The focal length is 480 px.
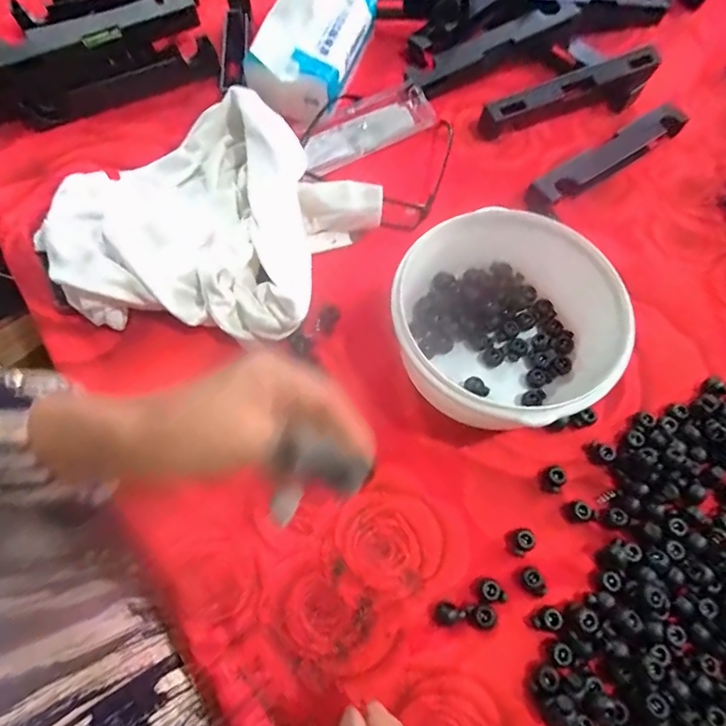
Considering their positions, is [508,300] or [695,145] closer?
[508,300]

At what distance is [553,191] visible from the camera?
1.427 ft

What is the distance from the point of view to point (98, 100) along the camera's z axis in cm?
48.2

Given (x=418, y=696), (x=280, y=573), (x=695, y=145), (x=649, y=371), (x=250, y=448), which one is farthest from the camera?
(x=695, y=145)

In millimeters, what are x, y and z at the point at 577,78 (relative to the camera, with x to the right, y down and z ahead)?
(213, -283, 475)

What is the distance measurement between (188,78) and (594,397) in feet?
1.678

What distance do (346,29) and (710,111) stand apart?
0.395 meters

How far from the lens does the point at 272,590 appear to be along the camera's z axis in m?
0.324

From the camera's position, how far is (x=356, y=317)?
0.406 meters

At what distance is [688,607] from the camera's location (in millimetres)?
311

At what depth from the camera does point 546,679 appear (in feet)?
0.970

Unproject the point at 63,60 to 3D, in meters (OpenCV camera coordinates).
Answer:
(-0.285, -0.288, 0.455)

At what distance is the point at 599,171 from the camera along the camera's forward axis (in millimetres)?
443

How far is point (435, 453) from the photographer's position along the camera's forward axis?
0.364 metres

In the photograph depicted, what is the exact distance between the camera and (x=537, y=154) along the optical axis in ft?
1.582

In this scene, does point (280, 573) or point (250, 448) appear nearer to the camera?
point (250, 448)

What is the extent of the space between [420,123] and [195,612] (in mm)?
474

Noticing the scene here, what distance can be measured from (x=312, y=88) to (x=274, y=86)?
0.037 meters

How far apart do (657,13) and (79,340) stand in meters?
0.695

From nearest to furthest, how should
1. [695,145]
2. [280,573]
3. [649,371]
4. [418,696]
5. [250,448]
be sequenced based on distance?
1. [250,448]
2. [418,696]
3. [280,573]
4. [649,371]
5. [695,145]

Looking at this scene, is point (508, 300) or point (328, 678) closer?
point (328, 678)

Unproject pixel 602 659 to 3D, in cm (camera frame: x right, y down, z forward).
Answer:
(15.2, 18.7, 30.2)

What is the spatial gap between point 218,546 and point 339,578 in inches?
3.40
